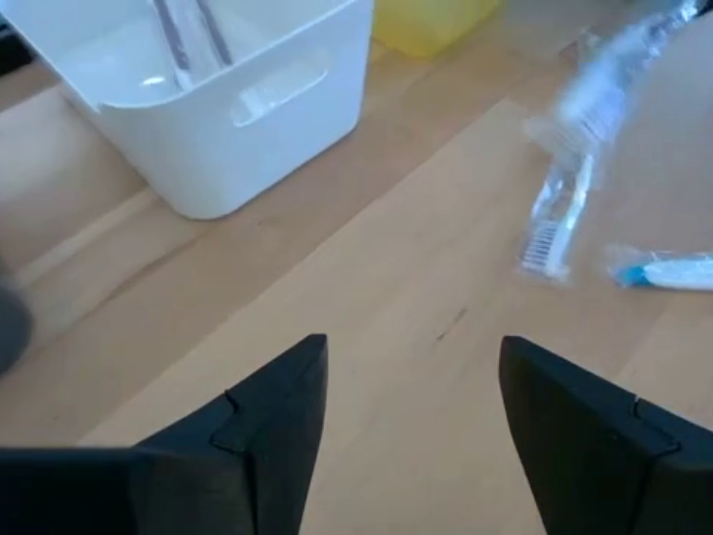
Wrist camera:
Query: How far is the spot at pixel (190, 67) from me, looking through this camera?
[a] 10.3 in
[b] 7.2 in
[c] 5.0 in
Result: a
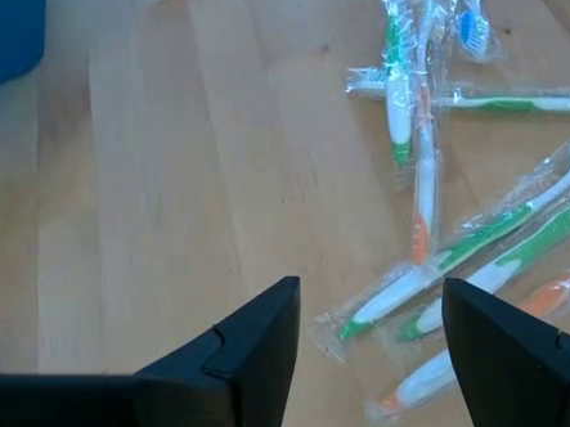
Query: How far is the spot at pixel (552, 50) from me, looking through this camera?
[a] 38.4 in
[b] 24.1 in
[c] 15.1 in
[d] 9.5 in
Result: d
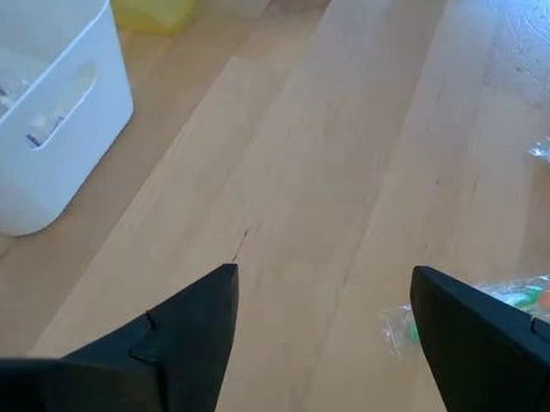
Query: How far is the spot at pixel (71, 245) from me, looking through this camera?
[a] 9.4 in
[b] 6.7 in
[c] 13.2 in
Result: a
